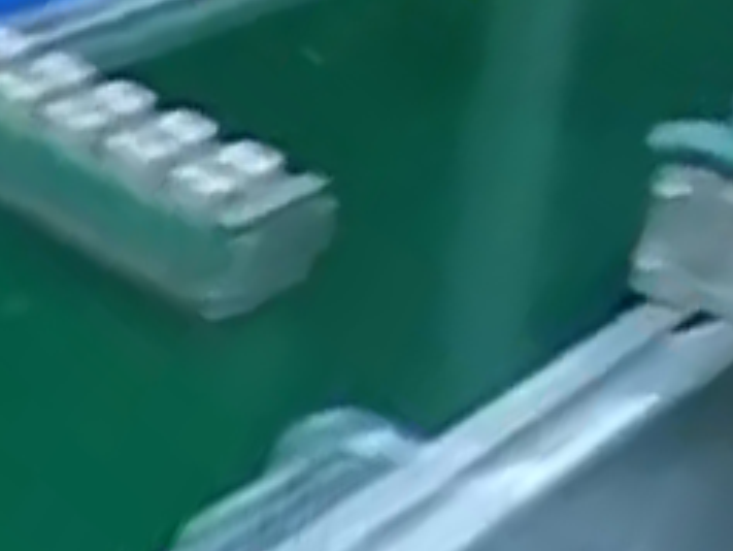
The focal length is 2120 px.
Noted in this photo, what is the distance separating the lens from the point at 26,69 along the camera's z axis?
2.931 ft

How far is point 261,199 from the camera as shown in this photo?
810 mm

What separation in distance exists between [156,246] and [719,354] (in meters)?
0.212

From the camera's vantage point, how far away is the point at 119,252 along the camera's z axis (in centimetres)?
83.0

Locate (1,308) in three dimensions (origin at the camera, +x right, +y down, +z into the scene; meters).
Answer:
(-0.148, 0.014, 0.853)

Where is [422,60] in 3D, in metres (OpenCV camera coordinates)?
(0.038, -0.147, 1.460)

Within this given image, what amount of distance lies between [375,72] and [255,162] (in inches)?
25.98

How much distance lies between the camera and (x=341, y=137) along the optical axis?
5.063 ft

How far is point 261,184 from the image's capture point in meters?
0.817

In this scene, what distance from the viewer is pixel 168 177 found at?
80.5 centimetres

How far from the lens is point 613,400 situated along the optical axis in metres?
0.772

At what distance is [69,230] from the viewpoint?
84.2 cm

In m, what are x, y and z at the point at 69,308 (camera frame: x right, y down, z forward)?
(-0.118, 0.013, 0.842)

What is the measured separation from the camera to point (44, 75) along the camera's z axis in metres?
0.879
